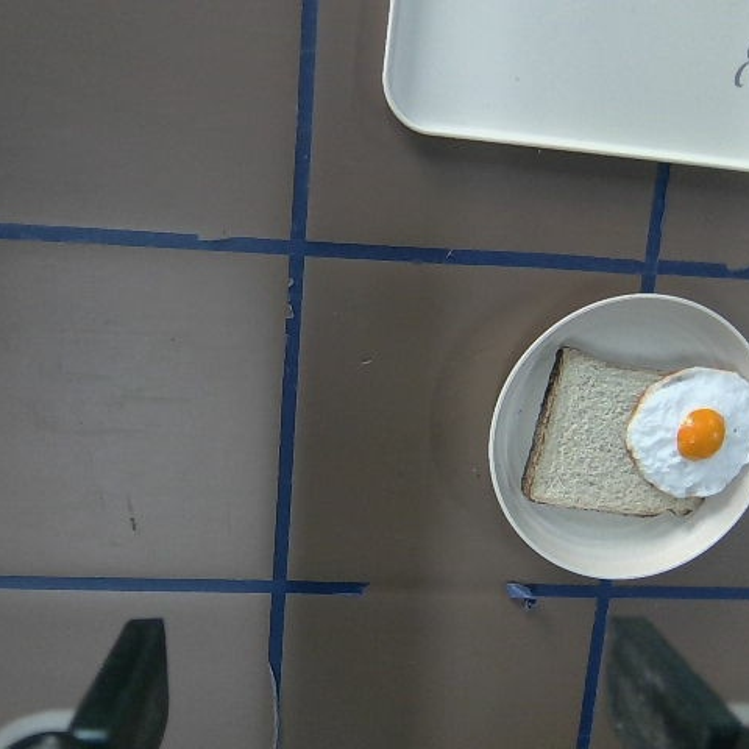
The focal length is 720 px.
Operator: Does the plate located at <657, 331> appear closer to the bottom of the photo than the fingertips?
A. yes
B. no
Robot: B.
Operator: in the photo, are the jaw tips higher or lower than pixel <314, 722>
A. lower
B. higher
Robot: B.
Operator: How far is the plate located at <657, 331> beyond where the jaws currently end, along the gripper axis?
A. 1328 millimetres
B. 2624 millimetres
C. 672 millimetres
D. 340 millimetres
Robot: D.
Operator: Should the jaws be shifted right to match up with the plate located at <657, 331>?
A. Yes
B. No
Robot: A.
